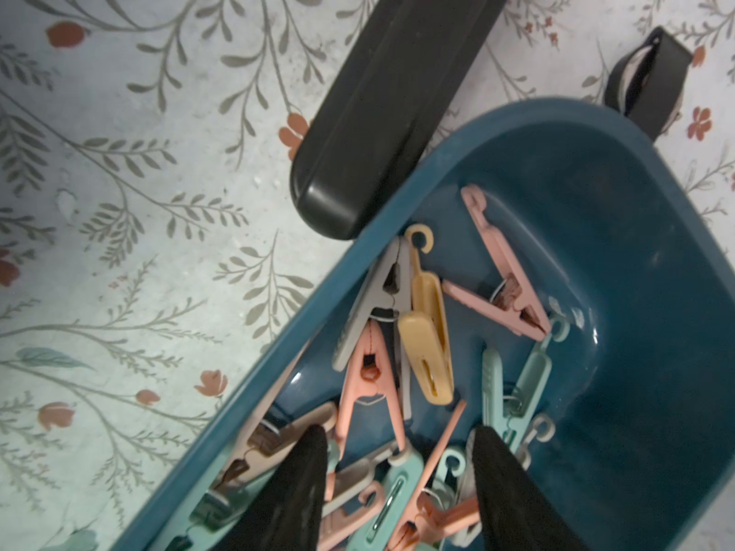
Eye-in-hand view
If the robot picked up the clothespins located at (373, 377), which horizontal direction would it need to carry it to reach the dark blue bin located at (654, 267)?
[A] right
[B] left
[A] right
Up or down in the image: which way must the clothespins located at (373, 377) move to reach the dark blue bin located at (654, 267)?
[A] down
[B] up
[B] up
